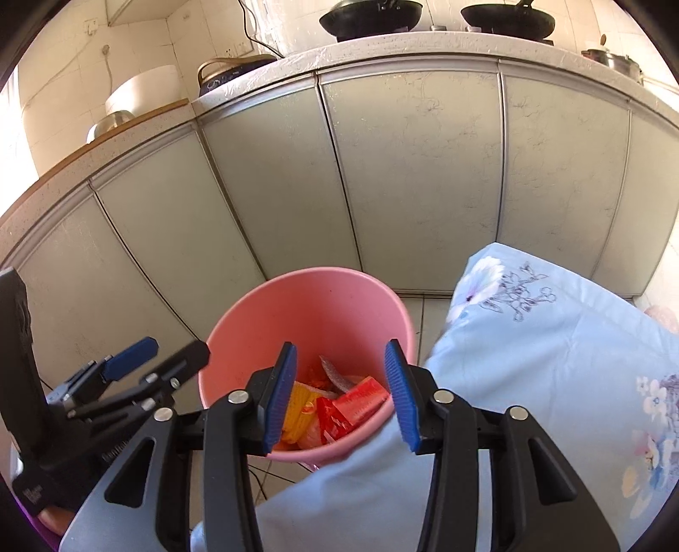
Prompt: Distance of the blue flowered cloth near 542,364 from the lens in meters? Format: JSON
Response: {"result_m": 0.169}

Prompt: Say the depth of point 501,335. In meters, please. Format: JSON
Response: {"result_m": 0.199}

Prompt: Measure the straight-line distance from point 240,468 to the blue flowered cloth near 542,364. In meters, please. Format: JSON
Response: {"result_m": 0.237}

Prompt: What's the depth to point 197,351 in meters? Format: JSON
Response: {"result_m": 0.140}

